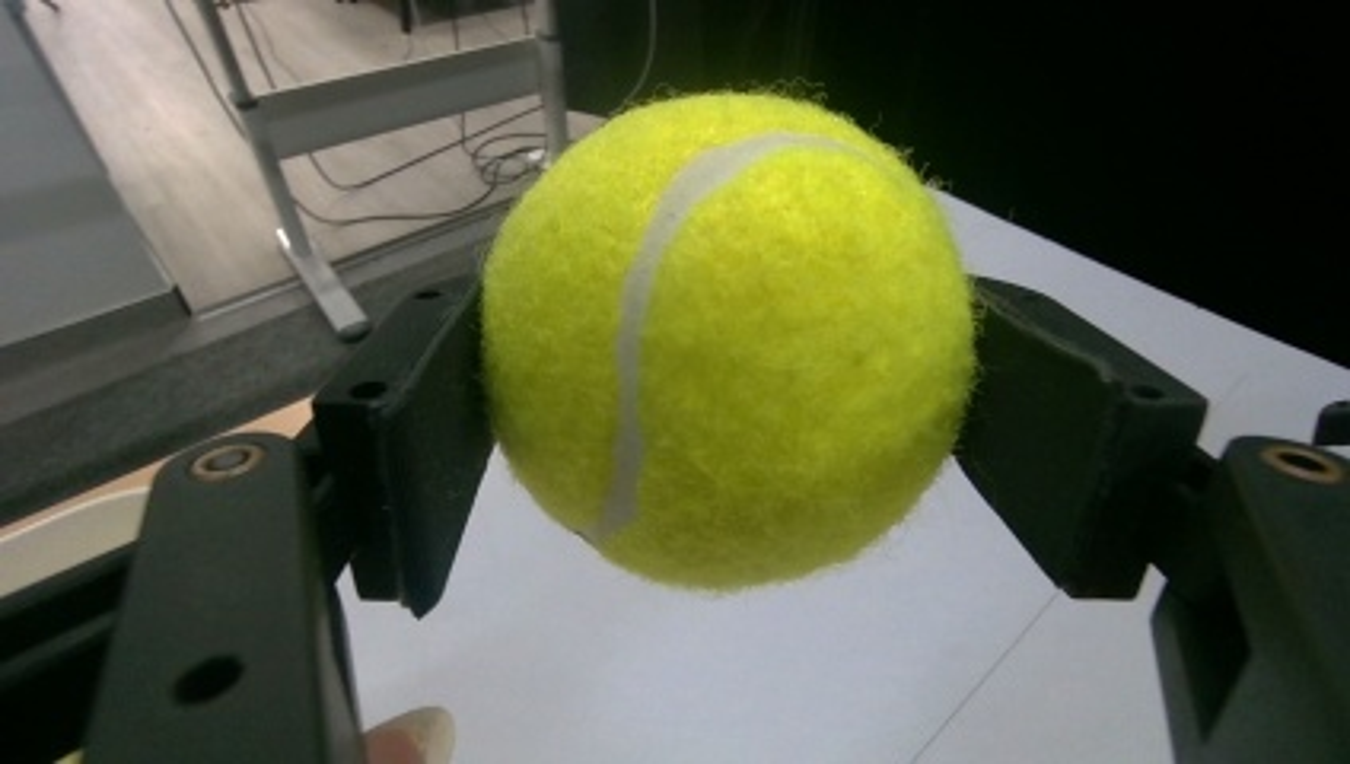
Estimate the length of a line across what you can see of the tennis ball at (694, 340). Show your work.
True size: about 6.5 cm
Opposite edges: (484, 347), (971, 333)
Size in pixels = sqrt((971 - 484)^2 + (347 - 333)^2) = 487 px
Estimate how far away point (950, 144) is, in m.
1.360
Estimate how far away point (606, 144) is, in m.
0.086
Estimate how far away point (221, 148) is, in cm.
221.5
